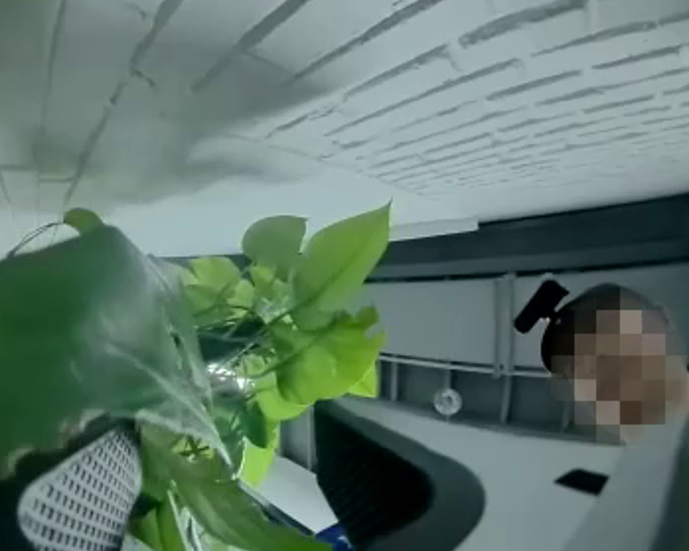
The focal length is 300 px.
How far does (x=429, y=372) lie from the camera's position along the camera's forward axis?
2.572 meters

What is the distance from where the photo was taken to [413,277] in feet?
7.857

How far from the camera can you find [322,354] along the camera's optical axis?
0.393 metres

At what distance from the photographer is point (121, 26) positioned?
0.125m

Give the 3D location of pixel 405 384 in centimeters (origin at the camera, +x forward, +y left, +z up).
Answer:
(268.6, -56.3, -94.2)

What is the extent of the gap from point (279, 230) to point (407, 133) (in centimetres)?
28.7

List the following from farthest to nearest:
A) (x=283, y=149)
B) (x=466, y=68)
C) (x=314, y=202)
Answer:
(x=314, y=202) → (x=283, y=149) → (x=466, y=68)

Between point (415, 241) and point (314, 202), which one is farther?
point (415, 241)

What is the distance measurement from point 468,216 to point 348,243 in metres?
1.387

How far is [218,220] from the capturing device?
2.913 ft

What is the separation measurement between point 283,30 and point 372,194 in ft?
2.175

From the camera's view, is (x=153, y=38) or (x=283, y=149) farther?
(x=283, y=149)

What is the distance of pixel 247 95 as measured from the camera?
0.854 feet

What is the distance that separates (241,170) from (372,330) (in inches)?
13.45

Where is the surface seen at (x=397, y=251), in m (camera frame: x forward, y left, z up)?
(2.671, -0.459, 0.200)

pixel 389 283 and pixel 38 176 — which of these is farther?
pixel 389 283

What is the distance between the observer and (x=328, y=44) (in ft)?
0.698

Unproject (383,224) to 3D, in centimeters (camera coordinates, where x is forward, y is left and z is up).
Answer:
(40.9, -5.4, 6.7)

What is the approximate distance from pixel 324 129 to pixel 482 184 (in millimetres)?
654

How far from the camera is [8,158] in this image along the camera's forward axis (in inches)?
8.27

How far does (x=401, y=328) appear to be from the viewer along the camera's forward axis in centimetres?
236.9

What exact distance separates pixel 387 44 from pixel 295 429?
12.644ft

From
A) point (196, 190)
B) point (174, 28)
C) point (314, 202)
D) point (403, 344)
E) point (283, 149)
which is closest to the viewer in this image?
point (174, 28)
